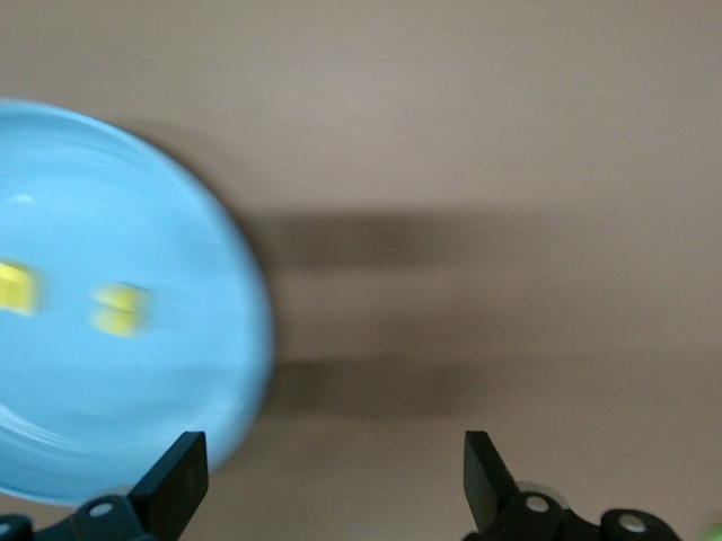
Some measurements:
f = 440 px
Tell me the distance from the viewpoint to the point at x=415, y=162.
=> 21.3 cm.
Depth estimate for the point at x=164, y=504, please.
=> 11.8 cm.
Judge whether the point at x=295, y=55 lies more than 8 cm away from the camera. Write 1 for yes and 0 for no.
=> 1
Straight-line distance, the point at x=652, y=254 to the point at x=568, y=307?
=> 5.0 cm.
